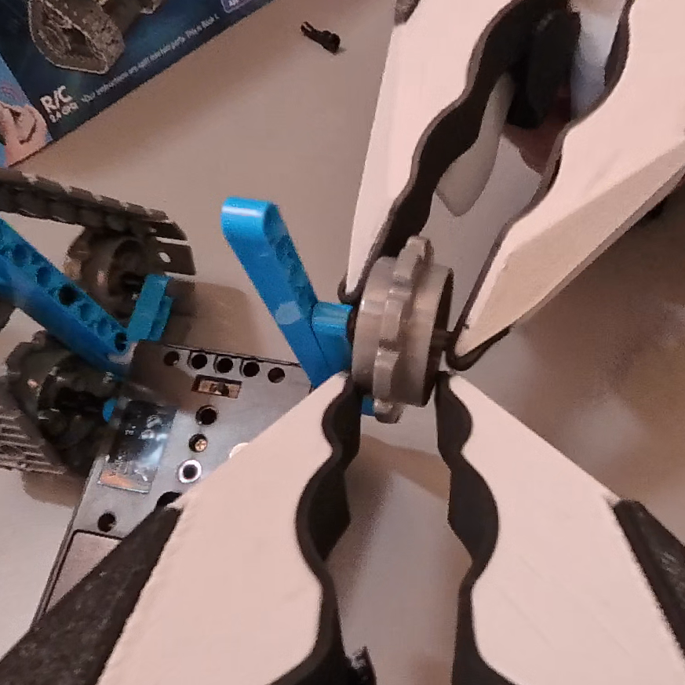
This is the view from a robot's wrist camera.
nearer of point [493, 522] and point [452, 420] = point [493, 522]
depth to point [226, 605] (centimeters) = 7.5
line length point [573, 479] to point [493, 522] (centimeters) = 1.6
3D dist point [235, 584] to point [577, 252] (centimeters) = 9.6
